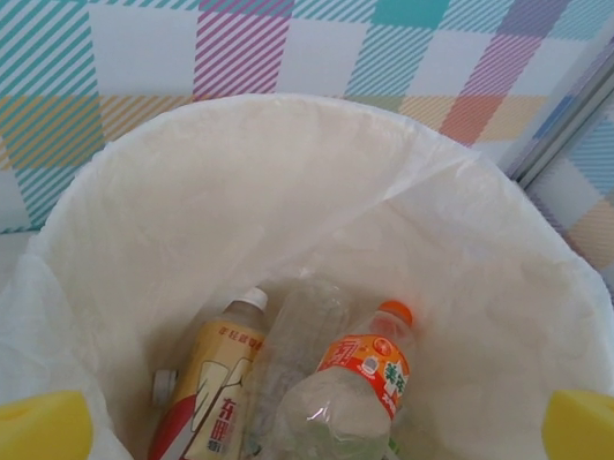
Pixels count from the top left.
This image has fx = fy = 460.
Prompt: Camera distance of the orange-label bottle seen at x=362, y=386?
Response: 26.3 centimeters

Prompt: I need to line up with the orange-label bottle seen at x=362, y=386. How far sideways?
Response: 2.9 centimeters to the right

